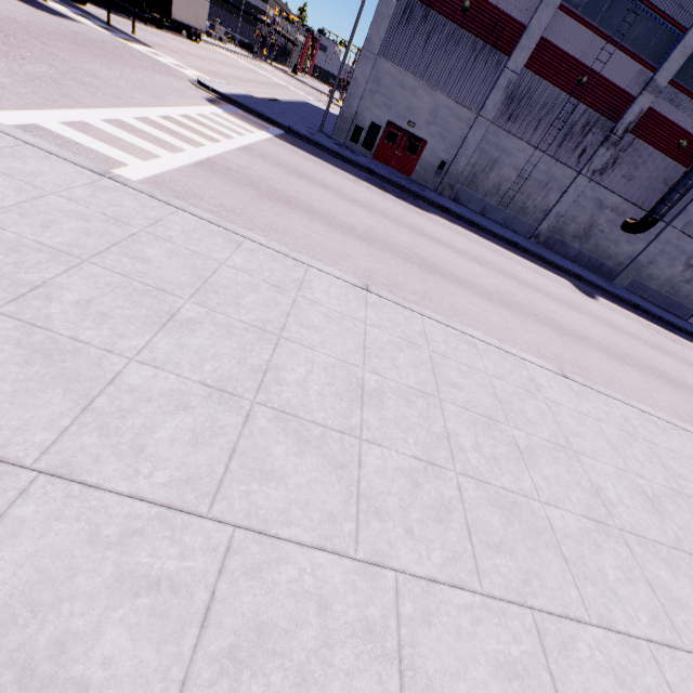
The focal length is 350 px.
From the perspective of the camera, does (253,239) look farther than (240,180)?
No

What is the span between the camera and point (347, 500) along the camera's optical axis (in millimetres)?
3246

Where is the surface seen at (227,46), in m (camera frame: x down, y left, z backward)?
(-48.91, 19.30, -56.41)

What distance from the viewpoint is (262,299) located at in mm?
5195

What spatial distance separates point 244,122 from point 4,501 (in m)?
18.0

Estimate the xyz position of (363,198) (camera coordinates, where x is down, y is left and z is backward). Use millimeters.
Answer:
(-6125, -696, -14359)

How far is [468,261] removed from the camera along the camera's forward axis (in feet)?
44.8

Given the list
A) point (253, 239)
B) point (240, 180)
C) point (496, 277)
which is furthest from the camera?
point (496, 277)

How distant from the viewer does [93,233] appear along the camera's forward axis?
4707mm

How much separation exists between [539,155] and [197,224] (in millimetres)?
24983

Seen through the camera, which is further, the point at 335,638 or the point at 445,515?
the point at 445,515

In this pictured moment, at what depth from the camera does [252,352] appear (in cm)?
423

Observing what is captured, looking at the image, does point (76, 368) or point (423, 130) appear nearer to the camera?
point (76, 368)

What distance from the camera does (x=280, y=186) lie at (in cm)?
1083

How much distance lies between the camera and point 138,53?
1817cm

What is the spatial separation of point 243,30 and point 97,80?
7797cm

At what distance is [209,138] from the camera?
11.6m

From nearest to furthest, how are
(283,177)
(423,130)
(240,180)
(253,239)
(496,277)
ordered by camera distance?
(253,239)
(240,180)
(283,177)
(496,277)
(423,130)

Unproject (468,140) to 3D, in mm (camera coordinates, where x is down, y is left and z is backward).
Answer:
(-13348, -7883, -22422)

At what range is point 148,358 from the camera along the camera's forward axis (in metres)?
3.53

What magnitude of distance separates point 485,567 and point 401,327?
395cm

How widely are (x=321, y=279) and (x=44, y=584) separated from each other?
5.34m

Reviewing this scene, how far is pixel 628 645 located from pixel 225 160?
12815 mm
